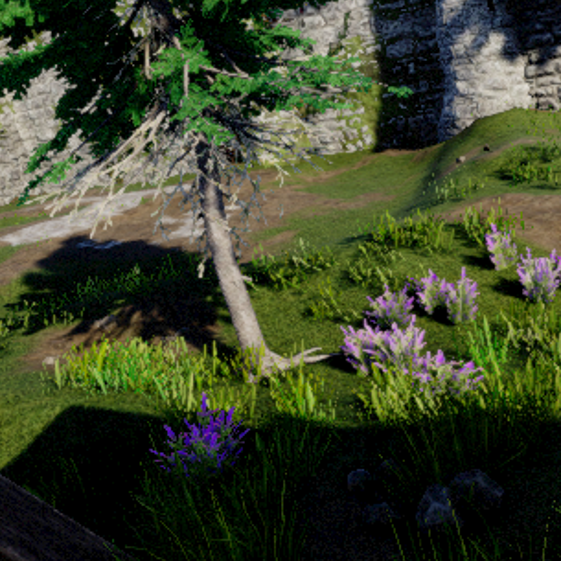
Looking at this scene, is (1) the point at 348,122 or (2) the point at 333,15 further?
(1) the point at 348,122

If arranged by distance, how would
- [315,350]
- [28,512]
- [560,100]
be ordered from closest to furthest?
[28,512] < [315,350] < [560,100]

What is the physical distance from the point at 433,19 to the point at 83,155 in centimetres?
1988

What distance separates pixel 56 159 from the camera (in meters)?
32.9

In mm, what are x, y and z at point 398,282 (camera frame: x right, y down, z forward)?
(1889, -20, 9439)

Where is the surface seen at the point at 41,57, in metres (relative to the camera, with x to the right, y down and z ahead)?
(-2.59, -2.42, 6.16)

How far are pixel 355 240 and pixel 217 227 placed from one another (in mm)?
4625

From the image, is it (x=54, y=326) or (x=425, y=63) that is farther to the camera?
(x=425, y=63)

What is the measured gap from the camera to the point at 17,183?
3214 cm

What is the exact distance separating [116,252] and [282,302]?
31.4 ft

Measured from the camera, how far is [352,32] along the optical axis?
2417 centimetres

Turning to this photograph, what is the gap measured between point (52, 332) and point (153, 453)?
17.9 feet

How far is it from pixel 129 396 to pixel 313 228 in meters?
11.0

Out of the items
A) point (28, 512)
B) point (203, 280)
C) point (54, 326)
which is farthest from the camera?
point (203, 280)

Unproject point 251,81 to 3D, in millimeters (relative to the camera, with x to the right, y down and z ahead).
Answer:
(-290, -1992, 5643)

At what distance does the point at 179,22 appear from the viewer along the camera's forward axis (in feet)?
22.2

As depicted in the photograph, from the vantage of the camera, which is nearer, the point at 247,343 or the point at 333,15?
the point at 247,343

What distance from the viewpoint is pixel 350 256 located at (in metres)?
10.5

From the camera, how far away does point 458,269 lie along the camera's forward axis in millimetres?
9372

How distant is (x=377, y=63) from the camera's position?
957 inches

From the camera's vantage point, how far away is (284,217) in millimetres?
18808

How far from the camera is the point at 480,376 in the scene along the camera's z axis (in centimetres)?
570

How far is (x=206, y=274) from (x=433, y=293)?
5102 mm
